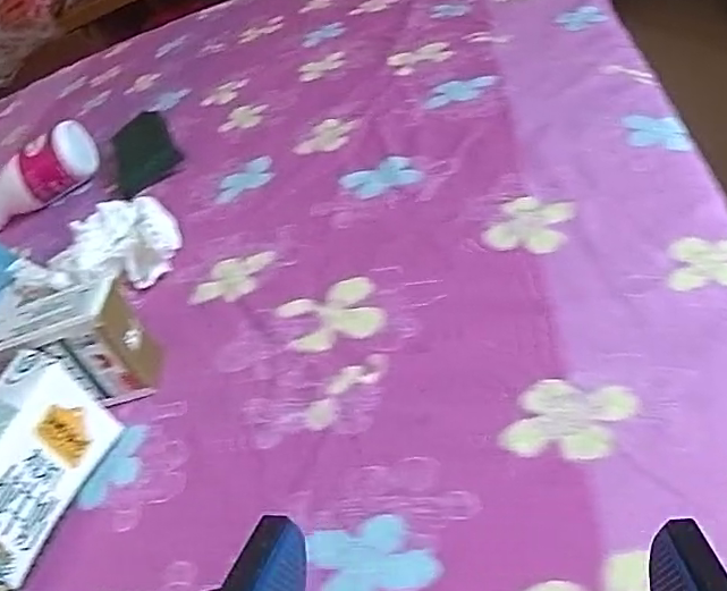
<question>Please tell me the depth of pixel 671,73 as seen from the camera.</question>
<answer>47.1 inches</answer>
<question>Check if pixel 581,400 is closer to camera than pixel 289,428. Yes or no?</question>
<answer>yes</answer>
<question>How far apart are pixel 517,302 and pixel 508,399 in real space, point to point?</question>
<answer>1.9 inches</answer>
